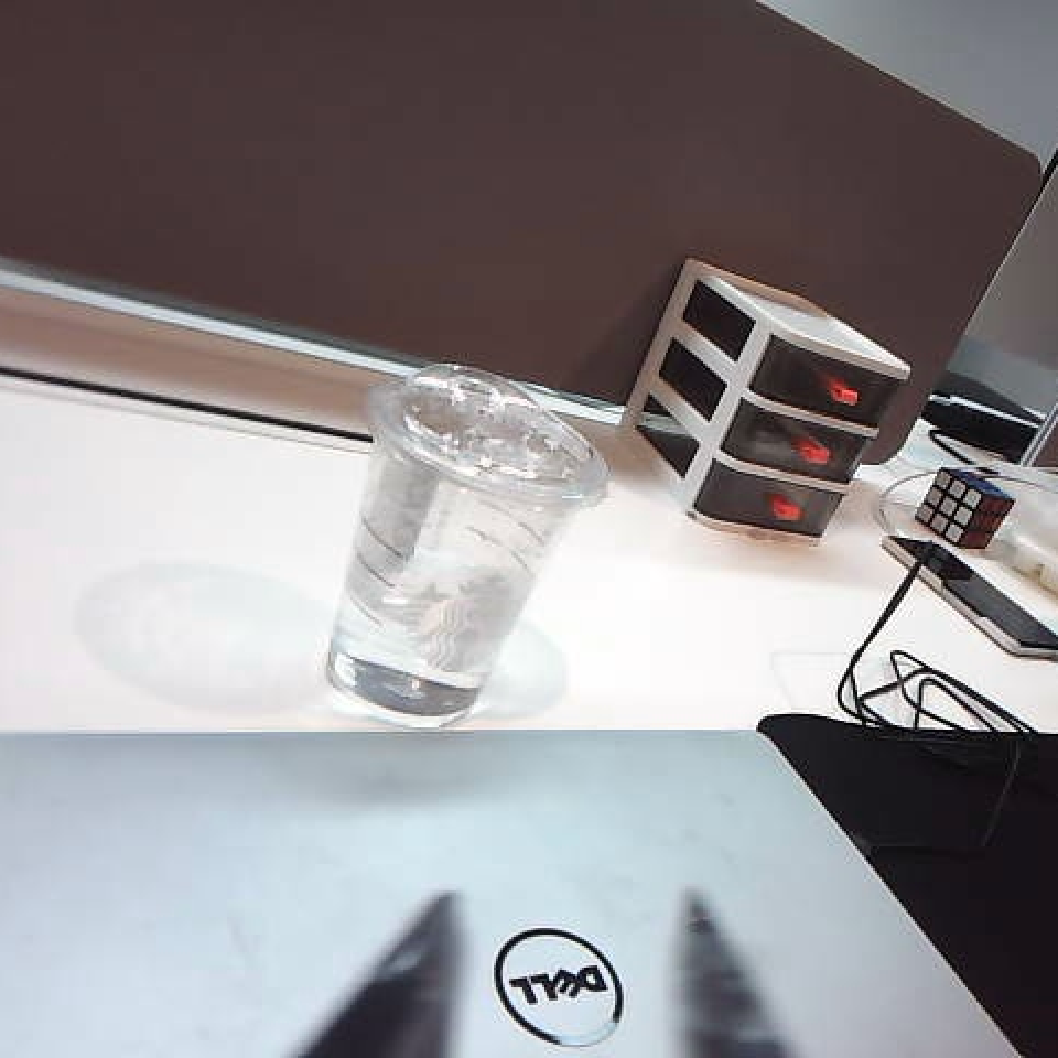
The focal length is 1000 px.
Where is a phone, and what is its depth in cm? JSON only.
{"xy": [1010, 627], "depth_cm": 78.0}
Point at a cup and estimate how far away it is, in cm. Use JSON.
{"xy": [477, 474], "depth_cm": 34.5}
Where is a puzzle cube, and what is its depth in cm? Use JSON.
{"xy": [966, 508], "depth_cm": 94.9}
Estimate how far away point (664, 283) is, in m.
0.80
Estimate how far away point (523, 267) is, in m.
0.74
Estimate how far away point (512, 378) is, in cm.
78.7
